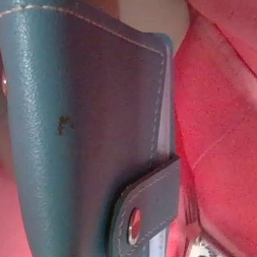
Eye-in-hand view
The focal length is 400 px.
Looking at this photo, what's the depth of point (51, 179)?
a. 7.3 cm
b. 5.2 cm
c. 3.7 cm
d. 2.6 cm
a

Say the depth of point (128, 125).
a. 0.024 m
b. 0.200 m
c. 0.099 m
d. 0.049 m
c

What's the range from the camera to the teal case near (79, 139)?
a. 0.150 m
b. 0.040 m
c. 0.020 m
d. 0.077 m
d

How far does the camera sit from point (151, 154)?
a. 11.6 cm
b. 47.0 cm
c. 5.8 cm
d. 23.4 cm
a

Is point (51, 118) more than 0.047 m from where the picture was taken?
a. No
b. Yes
b

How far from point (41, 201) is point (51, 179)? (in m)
0.005 m

